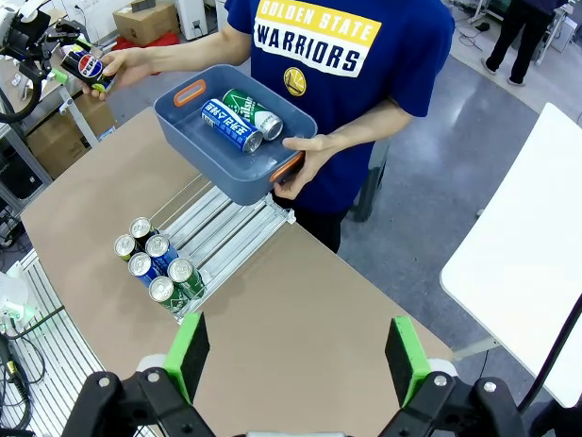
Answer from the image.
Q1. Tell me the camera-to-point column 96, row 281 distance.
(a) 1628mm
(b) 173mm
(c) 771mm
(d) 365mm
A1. c

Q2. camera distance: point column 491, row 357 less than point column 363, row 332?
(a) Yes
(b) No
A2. b

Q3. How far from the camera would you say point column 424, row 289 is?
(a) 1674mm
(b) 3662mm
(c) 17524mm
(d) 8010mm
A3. a

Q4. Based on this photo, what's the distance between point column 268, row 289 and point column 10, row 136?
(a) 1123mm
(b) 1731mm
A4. b

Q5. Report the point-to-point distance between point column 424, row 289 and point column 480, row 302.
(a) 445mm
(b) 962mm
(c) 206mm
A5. b

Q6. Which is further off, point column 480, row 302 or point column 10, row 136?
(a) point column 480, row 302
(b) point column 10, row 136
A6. b

